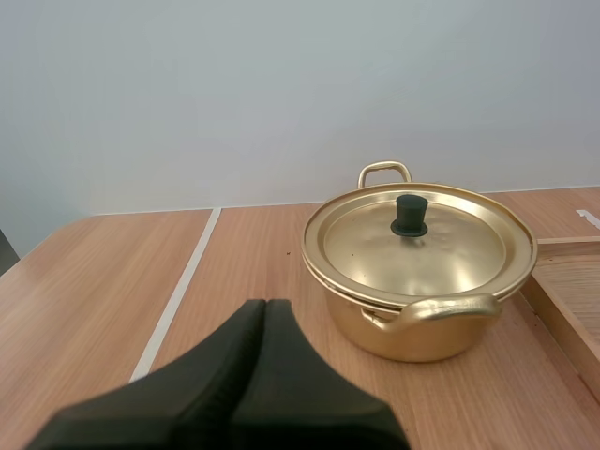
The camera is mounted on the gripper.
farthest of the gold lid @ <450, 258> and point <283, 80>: point <283, 80>
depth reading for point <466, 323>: 22.4 centimeters
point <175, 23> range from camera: 38.7 centimeters
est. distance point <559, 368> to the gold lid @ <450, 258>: 10.9 centimeters
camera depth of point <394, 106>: 42.7 centimeters
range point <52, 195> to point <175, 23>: 29.8 centimeters
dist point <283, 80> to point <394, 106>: 13.2 centimeters
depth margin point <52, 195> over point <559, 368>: 25.1 centimeters
